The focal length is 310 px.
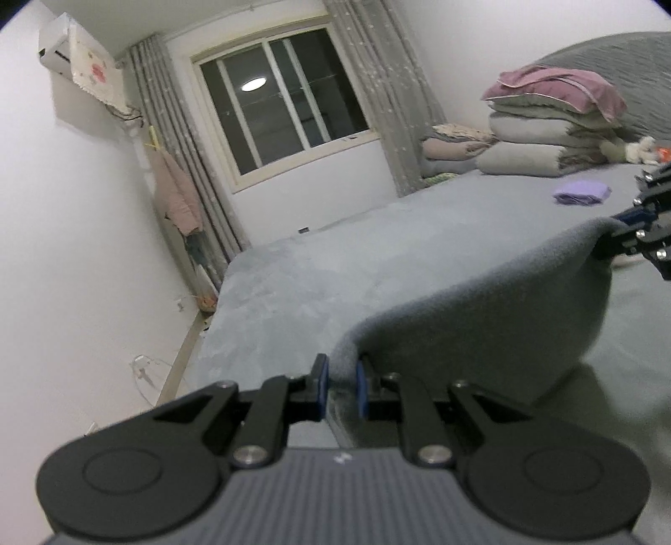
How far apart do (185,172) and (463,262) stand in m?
2.265

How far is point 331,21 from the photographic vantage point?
85.26 inches

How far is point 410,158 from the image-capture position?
2484mm

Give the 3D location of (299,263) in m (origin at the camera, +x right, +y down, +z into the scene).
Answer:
(-0.145, -0.072, 1.042)

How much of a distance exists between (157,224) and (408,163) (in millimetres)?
2110

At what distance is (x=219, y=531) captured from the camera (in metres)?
0.039

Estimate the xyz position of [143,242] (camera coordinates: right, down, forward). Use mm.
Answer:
(-1310, -281, 1740)

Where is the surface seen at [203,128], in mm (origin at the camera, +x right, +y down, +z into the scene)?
(-1172, -1316, 2202)

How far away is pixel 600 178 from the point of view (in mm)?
818

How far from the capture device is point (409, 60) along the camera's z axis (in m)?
2.289

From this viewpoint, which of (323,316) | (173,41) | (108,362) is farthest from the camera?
(173,41)

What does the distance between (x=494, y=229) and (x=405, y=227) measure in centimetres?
34.8

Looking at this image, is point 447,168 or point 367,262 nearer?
point 367,262

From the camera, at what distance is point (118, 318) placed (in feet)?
3.873

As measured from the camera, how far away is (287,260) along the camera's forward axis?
44.52 inches

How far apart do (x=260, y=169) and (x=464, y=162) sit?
1.629m

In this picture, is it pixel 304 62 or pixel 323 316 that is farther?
pixel 304 62

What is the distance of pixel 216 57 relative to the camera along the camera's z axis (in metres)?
2.103

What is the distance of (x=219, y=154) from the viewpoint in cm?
231.0

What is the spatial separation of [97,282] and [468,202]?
5.292 ft

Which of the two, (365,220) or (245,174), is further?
(245,174)

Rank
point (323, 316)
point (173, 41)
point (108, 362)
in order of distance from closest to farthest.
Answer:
point (323, 316) → point (108, 362) → point (173, 41)

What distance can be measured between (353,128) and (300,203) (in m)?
0.915
